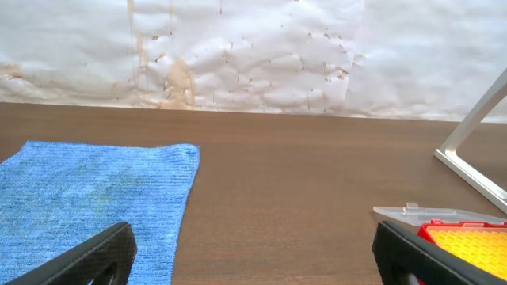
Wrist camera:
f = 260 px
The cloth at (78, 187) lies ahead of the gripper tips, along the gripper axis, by 21 centimetres.
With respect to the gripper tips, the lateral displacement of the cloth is 25 centimetres to the left.
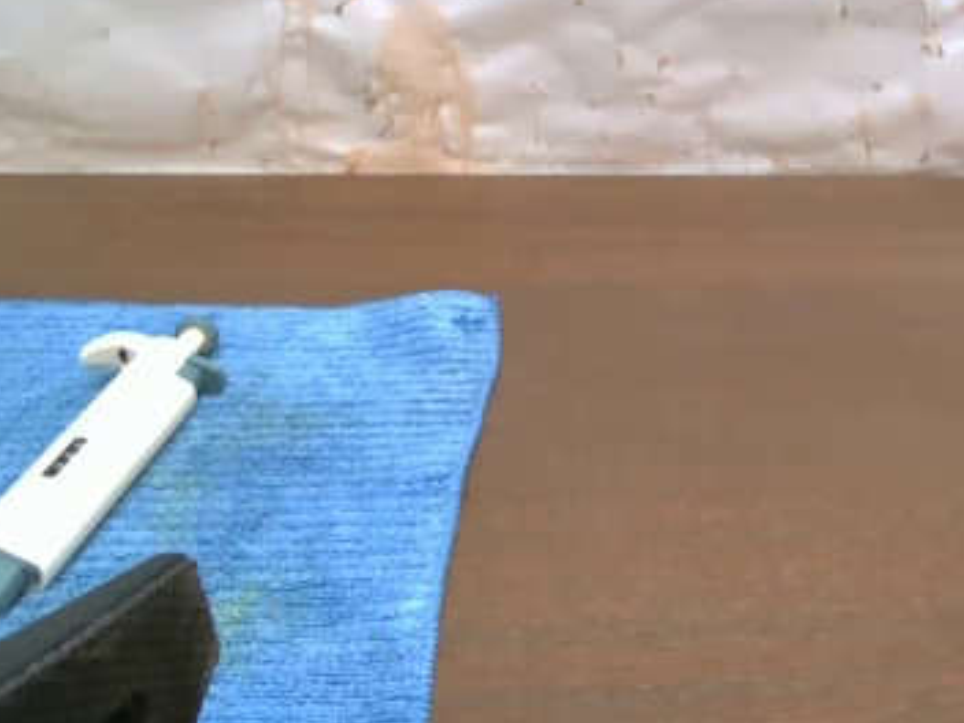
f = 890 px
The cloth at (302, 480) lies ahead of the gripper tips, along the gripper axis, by 20 centimetres.
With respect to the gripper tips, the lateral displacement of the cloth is 14 centimetres to the left.
